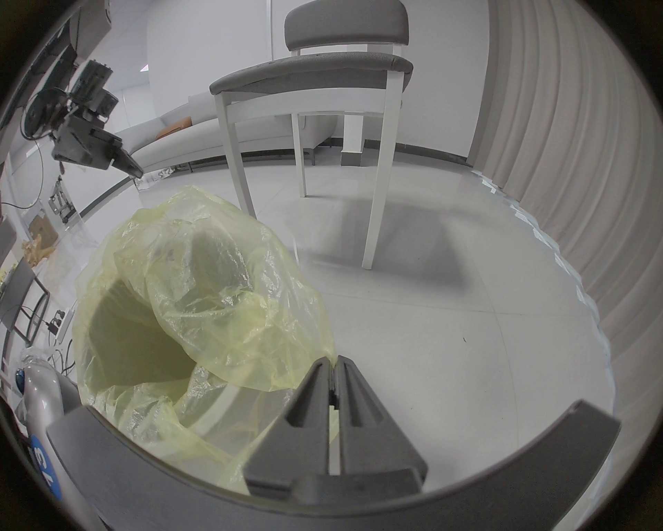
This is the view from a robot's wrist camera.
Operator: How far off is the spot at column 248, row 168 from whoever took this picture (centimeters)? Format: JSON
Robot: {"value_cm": 121.0}
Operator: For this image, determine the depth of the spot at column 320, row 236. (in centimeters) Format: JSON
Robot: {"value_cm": 57.2}
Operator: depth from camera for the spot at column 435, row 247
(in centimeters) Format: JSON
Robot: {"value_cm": 53.9}
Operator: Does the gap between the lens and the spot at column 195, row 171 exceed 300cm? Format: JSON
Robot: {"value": false}
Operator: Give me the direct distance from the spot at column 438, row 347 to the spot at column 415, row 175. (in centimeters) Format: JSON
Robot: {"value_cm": 111.8}
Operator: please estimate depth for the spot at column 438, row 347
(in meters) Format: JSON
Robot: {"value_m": 0.319}
